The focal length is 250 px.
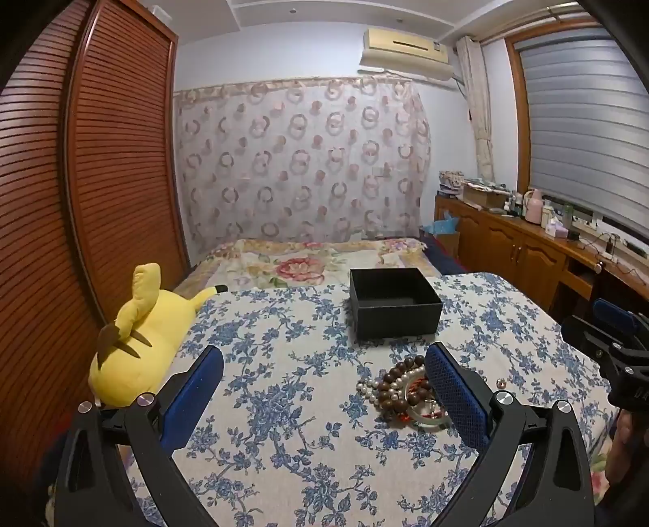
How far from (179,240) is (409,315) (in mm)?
1299

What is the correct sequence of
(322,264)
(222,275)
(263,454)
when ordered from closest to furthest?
(263,454) → (222,275) → (322,264)

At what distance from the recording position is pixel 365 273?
0.448 m

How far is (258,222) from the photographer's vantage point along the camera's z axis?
2.175 meters

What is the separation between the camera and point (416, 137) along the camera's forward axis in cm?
194.0

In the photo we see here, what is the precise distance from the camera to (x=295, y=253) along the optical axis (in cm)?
145.6

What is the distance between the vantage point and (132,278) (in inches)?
30.34

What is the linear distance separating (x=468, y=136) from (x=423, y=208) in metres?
0.950

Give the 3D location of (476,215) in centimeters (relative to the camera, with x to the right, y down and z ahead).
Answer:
(118.0, -47.0, 163.3)

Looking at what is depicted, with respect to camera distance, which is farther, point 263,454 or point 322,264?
point 322,264

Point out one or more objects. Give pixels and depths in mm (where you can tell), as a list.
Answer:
- yellow plush toy [141, 336]: 484 mm
- wooden wardrobe [80, 182]
- black box [394, 301]

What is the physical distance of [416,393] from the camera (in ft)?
0.781

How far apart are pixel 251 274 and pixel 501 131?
2.318 m

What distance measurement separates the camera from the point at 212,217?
82.57 inches

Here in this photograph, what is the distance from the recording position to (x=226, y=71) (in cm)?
154.8

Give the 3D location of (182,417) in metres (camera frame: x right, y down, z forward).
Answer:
(-0.049, 0.049, 0.066)

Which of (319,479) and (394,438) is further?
(394,438)

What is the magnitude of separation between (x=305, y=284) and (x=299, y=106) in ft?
5.394
